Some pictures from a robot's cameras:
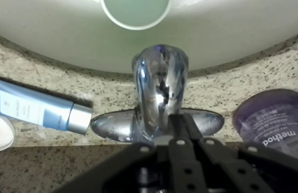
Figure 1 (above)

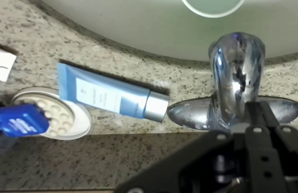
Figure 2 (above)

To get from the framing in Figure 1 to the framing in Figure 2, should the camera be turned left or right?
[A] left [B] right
A
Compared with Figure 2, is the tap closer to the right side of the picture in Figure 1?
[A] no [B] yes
A
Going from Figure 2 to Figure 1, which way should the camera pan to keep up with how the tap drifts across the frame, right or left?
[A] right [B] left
B
